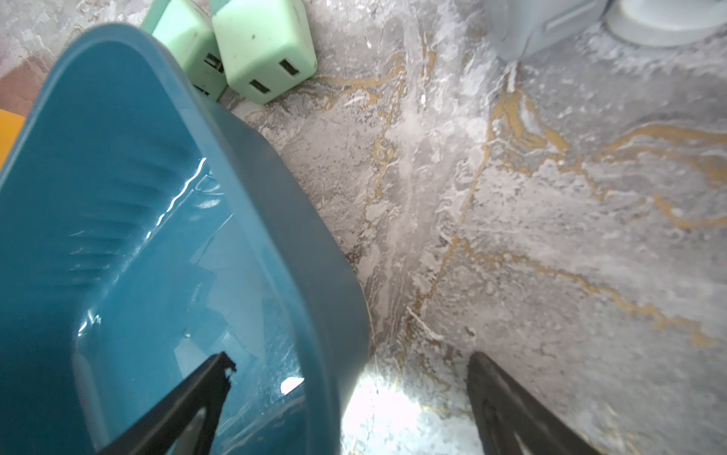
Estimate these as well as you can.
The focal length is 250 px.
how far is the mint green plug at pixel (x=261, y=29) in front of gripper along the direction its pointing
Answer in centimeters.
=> 7.1 centimeters
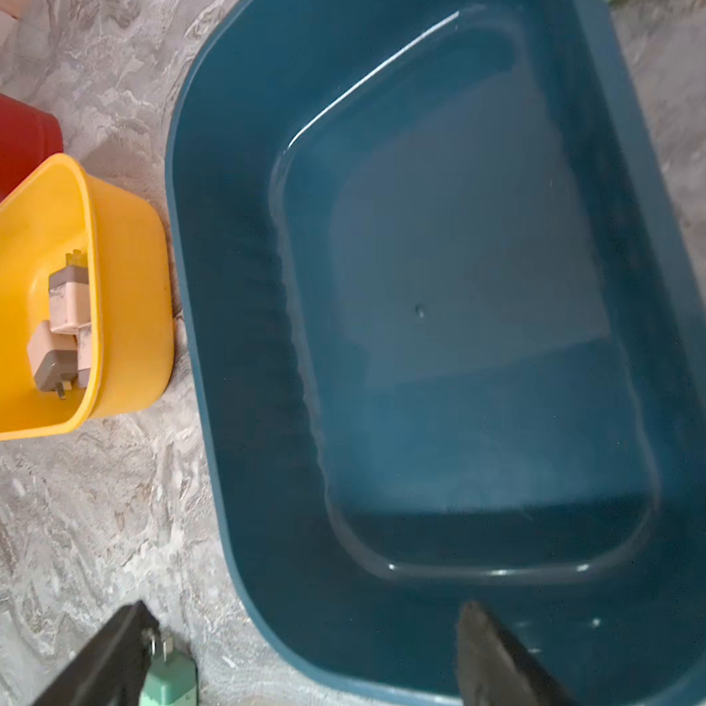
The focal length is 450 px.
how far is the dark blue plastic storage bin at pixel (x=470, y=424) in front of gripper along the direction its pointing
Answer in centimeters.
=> 10.0 centimeters
